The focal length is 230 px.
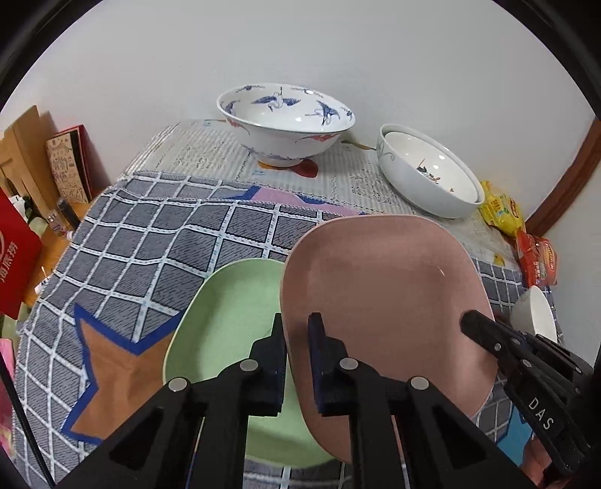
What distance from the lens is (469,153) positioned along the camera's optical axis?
34.6cm

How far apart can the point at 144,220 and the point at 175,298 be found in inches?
4.18

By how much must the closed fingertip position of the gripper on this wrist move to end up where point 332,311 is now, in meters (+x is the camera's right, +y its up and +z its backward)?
(0.022, 0.004, -0.010)

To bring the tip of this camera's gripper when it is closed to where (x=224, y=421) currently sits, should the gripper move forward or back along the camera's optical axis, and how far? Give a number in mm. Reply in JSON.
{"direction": "back", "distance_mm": 80}

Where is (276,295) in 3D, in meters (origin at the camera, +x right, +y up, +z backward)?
(-0.016, -0.027, -0.181)

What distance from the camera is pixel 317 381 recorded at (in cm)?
7.3

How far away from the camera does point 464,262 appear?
14.0 centimetres

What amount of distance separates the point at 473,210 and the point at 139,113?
61.2 cm

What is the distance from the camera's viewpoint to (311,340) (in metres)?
0.096

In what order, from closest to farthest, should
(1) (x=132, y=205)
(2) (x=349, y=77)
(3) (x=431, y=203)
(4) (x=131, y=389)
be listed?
(4) (x=131, y=389) → (1) (x=132, y=205) → (3) (x=431, y=203) → (2) (x=349, y=77)

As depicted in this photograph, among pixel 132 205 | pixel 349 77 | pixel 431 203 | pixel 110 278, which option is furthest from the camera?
pixel 349 77

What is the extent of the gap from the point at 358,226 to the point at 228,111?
23.4 cm

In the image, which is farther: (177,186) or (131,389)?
(177,186)

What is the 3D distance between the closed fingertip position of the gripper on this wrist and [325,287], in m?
0.032

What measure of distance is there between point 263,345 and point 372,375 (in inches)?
1.78

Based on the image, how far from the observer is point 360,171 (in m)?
0.324

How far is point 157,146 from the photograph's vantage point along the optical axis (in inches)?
10.88

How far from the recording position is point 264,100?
29.5 cm

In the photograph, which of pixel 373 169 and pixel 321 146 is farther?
pixel 373 169

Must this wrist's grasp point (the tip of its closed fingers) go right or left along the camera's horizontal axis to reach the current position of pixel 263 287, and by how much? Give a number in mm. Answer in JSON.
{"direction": "left", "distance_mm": 26}

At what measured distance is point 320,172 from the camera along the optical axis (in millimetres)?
302

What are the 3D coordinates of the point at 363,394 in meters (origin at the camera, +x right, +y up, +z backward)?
(0.021, -0.041, -0.061)

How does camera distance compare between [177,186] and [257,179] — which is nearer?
[177,186]

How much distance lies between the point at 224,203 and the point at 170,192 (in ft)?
0.252

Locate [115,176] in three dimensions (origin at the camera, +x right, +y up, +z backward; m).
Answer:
(-0.472, 0.221, -0.437)

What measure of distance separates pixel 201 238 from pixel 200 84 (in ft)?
1.031

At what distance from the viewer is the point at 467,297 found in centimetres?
13.4
